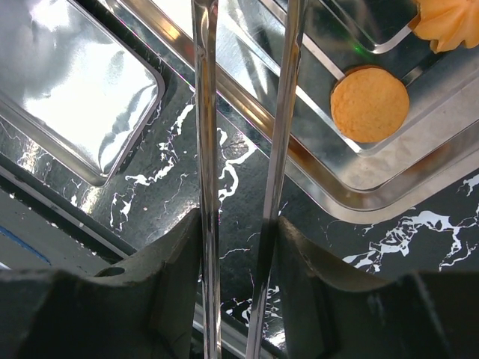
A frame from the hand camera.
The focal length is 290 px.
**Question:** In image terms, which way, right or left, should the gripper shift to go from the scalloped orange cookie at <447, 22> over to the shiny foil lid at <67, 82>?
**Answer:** left

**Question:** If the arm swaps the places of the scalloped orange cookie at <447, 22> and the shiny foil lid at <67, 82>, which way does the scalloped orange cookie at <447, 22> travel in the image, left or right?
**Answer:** left

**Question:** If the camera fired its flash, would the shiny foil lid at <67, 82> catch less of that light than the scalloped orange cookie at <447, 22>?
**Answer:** yes

